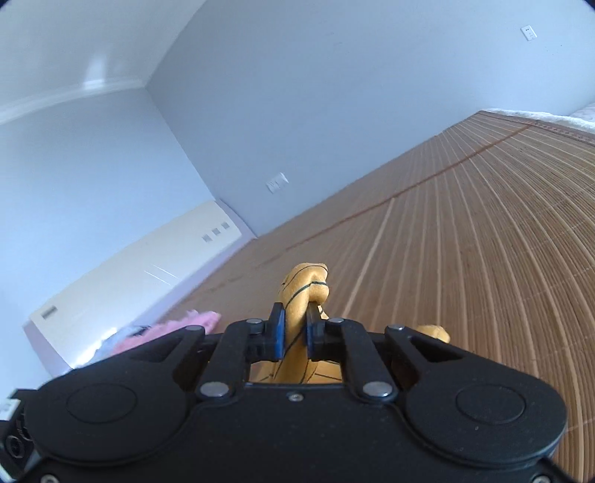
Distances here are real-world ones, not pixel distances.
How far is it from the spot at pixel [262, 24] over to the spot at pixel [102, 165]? about 1.53 m
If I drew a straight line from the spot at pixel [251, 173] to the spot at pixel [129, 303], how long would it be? about 1.29 m
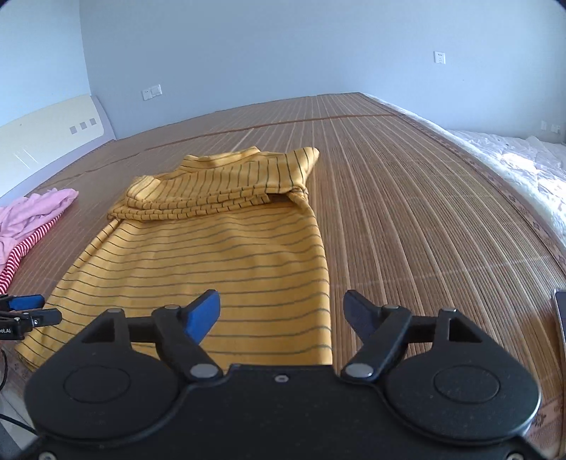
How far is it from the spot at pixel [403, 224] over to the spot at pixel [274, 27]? about 1.69 m
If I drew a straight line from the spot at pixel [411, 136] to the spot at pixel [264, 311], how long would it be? about 0.52 m
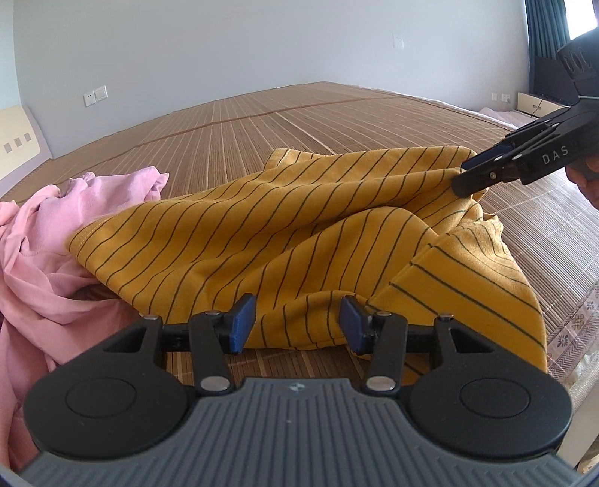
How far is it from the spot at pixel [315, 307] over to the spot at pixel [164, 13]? about 1.79 m
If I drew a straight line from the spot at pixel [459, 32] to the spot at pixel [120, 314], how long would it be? about 2.58 m
